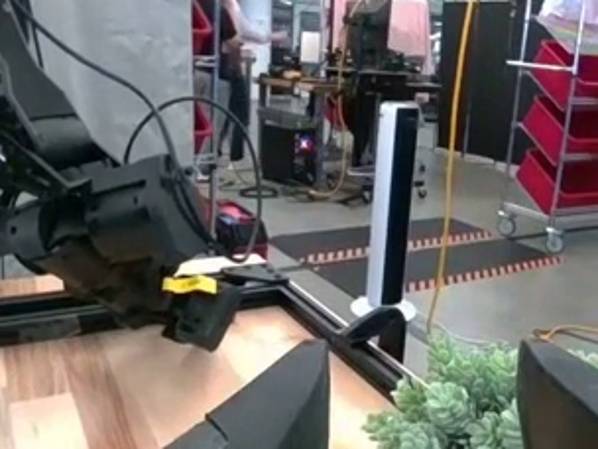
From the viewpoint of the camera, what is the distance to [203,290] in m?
0.54

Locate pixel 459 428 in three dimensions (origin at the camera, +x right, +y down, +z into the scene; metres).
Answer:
(0.069, 0.088, 0.264)

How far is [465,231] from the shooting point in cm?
425.9

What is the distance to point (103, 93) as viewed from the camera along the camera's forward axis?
2.18 meters

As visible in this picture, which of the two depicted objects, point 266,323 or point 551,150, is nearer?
point 266,323

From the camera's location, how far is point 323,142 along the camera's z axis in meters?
5.12

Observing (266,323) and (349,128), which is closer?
(266,323)

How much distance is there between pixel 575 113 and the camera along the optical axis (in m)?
3.74

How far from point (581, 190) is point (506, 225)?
1.693 feet

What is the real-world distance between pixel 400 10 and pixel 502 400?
5043 millimetres

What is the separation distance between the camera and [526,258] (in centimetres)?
373.9

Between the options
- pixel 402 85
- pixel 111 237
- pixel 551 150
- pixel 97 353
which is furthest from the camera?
pixel 402 85

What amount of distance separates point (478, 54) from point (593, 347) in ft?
9.31

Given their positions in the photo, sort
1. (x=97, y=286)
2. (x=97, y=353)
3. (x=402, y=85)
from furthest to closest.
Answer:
(x=402, y=85), (x=97, y=353), (x=97, y=286)

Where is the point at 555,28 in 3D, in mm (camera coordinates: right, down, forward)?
(1490, -1131, 3606)

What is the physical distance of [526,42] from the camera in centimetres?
391.3

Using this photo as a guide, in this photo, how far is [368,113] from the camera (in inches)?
202.86

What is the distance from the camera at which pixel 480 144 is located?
4878 mm

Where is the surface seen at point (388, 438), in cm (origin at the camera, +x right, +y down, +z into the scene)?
(4.3, 10.0, 29.2)

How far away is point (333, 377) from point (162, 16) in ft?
6.33

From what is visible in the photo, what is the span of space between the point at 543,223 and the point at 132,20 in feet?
9.31

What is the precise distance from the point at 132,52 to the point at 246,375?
6.108 ft

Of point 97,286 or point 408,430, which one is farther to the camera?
point 97,286
